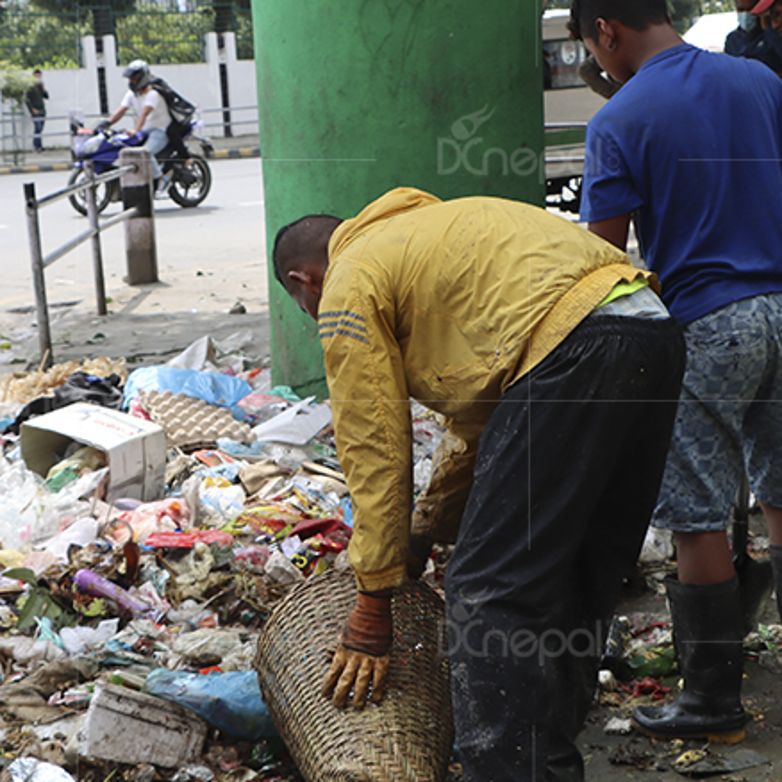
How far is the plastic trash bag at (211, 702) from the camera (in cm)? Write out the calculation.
Edge pixels: (146, 690), (262, 694)
Physical size ≈ 26.1 cm
Size in pixels = √((262 - 146)² + (694 - 690)²) = 116 px
Focal length ≈ 1530 px
Depth = focal length × physical size / size in pixels = 1530 × 26.1 / 116 = 344.2 cm
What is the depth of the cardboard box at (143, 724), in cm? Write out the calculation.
Edge pixels: (86, 717), (204, 742)
Physical size ≈ 26.3 cm
Size in pixels = √((204 - 86)² + (742 - 717)²) = 121 px
Depth = focal length × physical size / size in pixels = 1530 × 26.3 / 121 = 332.6 cm
